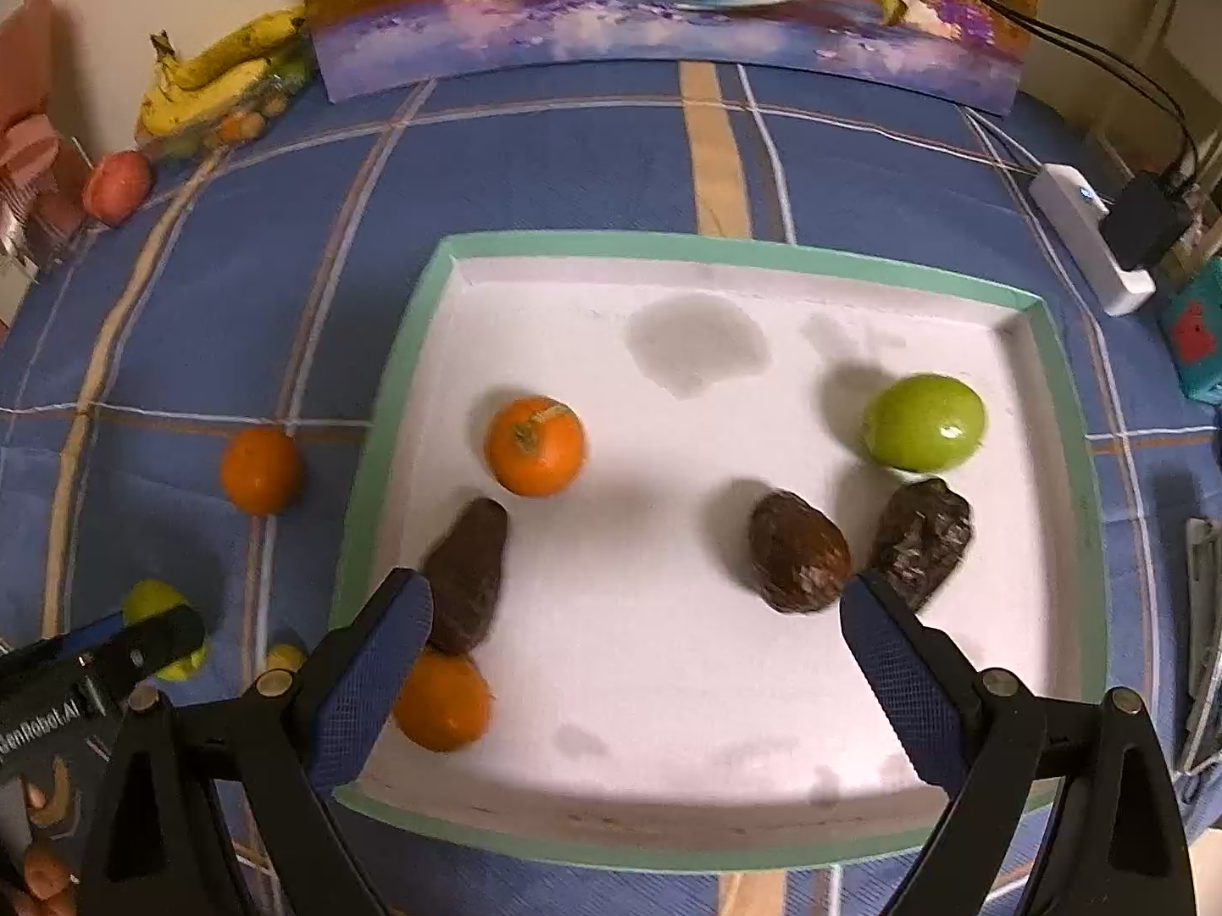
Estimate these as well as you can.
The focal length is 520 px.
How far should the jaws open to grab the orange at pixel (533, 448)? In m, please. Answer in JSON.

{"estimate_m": 0.03}

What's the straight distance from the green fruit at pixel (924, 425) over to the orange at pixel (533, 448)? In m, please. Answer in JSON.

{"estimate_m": 0.13}

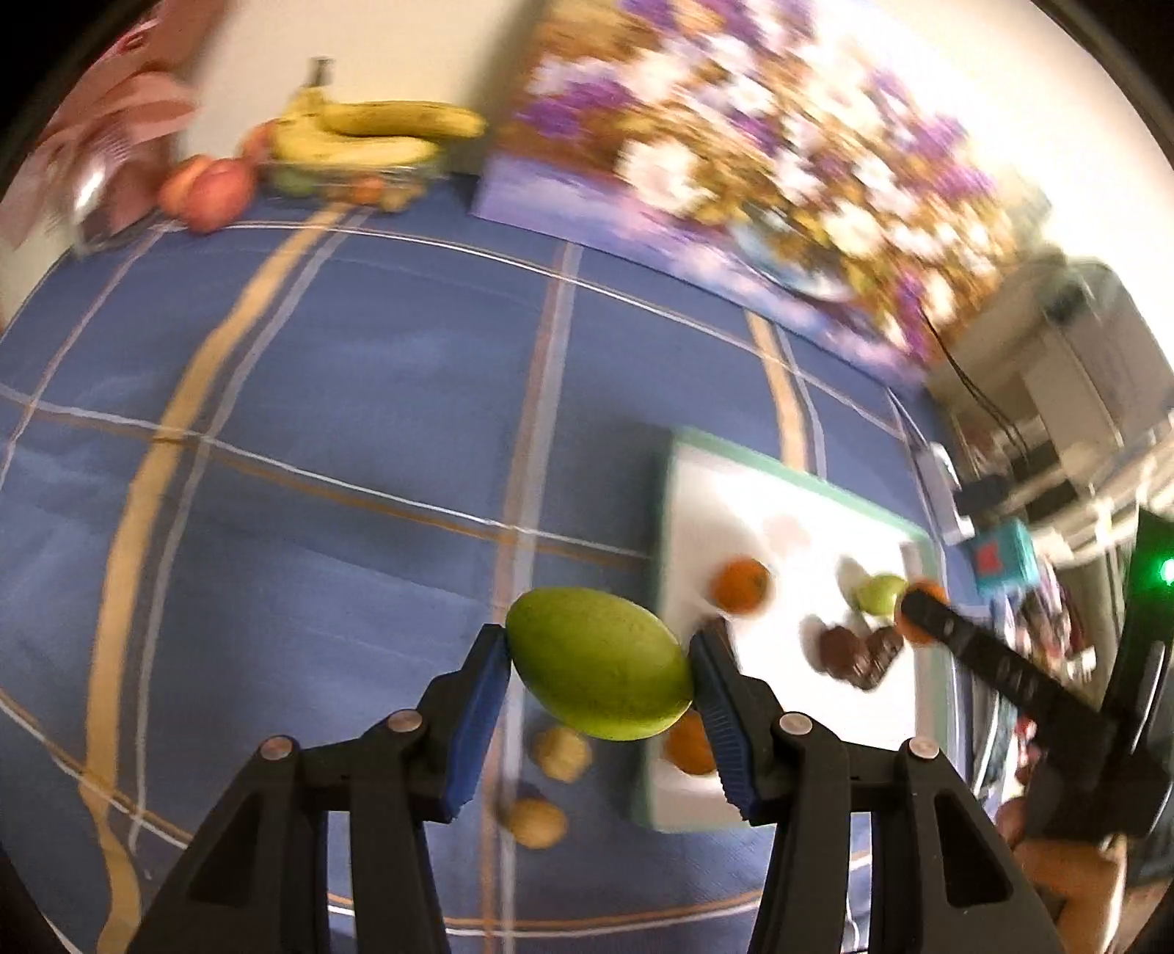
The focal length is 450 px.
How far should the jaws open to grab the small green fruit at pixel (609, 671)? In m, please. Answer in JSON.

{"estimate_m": 0.03}

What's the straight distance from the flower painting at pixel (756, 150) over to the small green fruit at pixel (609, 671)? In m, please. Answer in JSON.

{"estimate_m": 0.42}

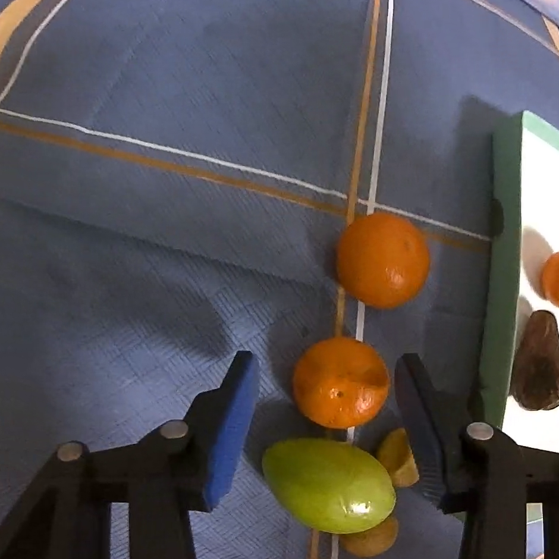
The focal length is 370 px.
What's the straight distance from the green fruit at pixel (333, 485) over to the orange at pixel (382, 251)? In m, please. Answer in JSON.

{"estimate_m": 0.08}

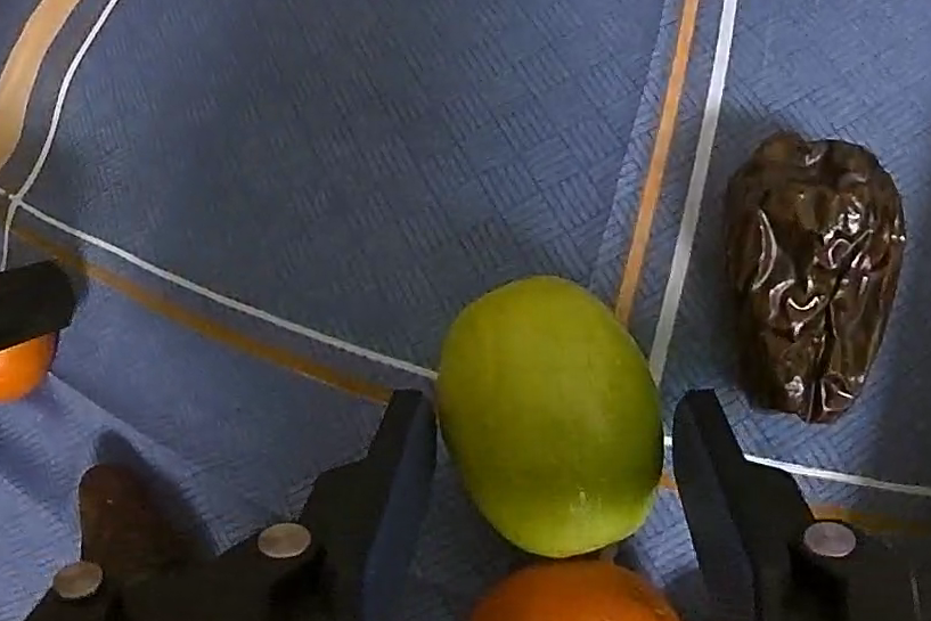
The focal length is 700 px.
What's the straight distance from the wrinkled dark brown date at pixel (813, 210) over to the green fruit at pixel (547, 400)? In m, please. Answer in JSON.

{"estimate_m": 0.06}

